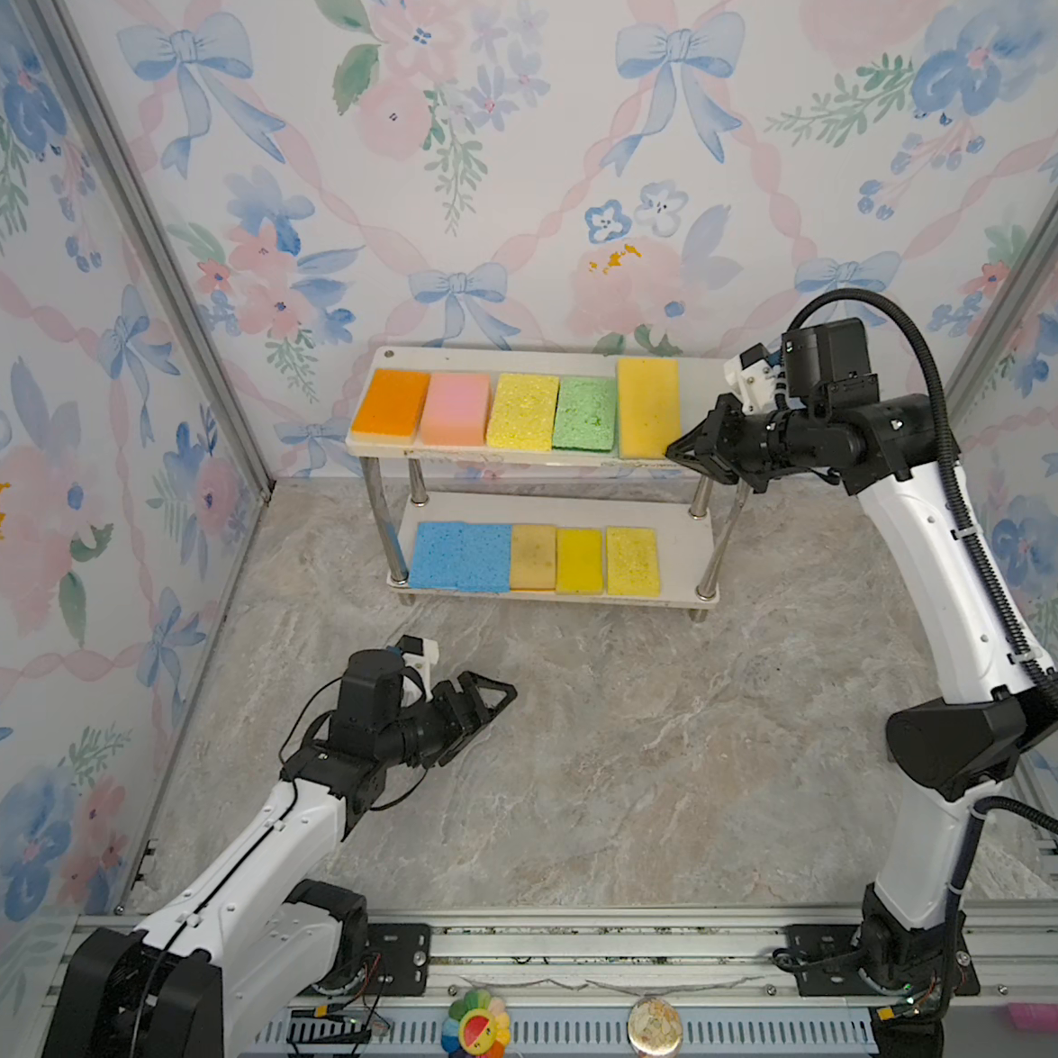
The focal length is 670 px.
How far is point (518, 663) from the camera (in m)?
1.00
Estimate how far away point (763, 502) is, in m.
1.21
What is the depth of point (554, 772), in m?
0.90
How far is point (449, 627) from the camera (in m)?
1.04
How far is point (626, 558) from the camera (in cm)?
102.4
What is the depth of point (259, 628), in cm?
104.1
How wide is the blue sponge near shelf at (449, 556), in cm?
11.7
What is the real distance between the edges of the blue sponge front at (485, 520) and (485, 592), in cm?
12.3
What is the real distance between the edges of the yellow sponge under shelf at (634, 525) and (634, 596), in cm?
12.6
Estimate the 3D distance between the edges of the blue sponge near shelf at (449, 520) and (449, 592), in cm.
12.0
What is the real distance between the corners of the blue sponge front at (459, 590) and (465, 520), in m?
0.12
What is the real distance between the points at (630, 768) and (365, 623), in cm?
45.7
